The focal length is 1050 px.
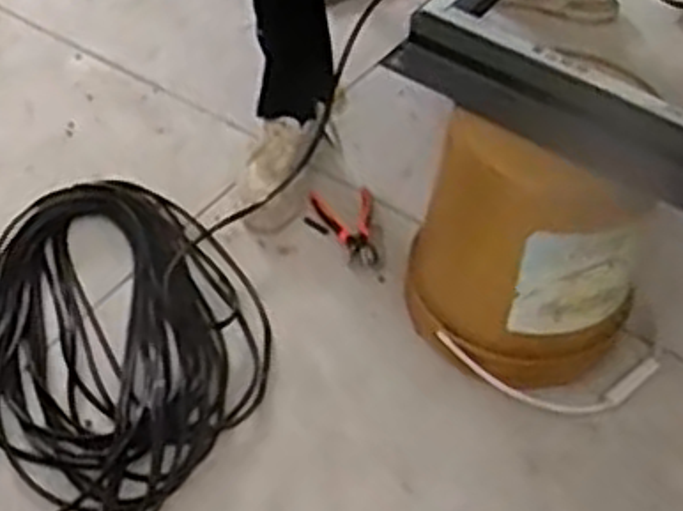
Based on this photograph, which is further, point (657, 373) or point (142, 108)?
point (142, 108)

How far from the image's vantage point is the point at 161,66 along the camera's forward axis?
1.81m

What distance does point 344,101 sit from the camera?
1779mm

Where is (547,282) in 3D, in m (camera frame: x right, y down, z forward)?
(0.248, 0.032, 1.275)

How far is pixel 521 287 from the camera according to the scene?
1.29 metres

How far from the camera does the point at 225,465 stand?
1.32 metres

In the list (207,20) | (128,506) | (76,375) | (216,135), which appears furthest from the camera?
(207,20)

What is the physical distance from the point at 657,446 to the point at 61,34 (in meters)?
1.22

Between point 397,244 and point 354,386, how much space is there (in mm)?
267

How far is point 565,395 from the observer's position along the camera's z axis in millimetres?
1407

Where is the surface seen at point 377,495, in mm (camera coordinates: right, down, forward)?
(46, 307, 1337)

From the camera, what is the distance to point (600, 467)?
1343 millimetres

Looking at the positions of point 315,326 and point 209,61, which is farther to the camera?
point 209,61

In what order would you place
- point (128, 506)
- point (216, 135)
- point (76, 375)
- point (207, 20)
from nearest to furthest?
point (128, 506) → point (76, 375) → point (216, 135) → point (207, 20)

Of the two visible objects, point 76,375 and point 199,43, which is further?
point 199,43

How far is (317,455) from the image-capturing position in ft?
4.45

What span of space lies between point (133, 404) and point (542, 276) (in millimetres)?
540

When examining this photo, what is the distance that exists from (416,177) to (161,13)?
0.57 meters

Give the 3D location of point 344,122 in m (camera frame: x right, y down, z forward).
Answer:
(0.004, -0.222, 1.755)

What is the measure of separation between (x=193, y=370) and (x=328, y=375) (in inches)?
7.21

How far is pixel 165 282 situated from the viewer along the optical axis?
1493 mm

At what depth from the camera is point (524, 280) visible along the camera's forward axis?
1284 mm

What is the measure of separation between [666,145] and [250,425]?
61.6 cm
